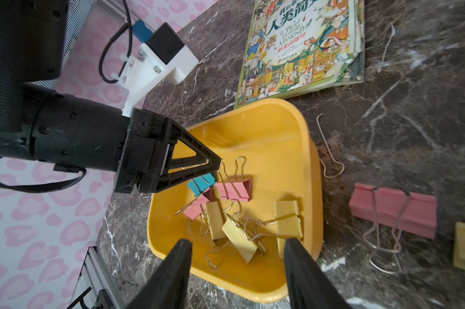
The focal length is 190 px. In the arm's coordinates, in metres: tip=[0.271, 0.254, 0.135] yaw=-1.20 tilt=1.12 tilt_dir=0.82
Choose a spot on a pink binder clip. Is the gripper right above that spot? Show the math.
Pink binder clip: pixel (235, 188)
Going straight down, the gripper lands at: (322, 250)
Offset right in the image ≈ -0.089 m
Offset up in the image ≈ 0.066 m
Image right, in the arm's axes = (cos(yaw), sin(yaw)) = (cos(-1.20), sin(-1.20)) = (0.362, -0.932)
Image up, in the arm's axes = (-sin(yaw), cos(yaw)) = (0.932, 0.362)
Move = offset right × image right + offset up × image up = -0.089 × (0.362, -0.932) + 0.066 × (0.932, 0.362) = (0.029, 0.107) m
New position = tip + move = (0.271, 0.254) + (0.029, 0.107) = (0.300, 0.361) m
Distance to move = √(0.029² + 0.107²) = 0.111 m
Lined up (within 0.02 m)? 0.111 ≥ 0.02, so no
